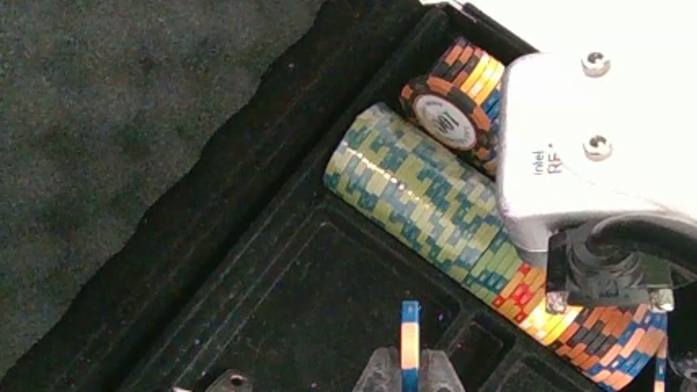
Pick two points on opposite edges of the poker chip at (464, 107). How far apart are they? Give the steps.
Physical size: about 3.9 cm
Endpoints: (441, 141), (497, 61)
Apparent size = sqrt((497 - 441)^2 + (141 - 61)^2) = 98 px
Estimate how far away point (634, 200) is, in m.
0.122
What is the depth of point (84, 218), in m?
0.232
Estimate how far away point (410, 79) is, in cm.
26.1
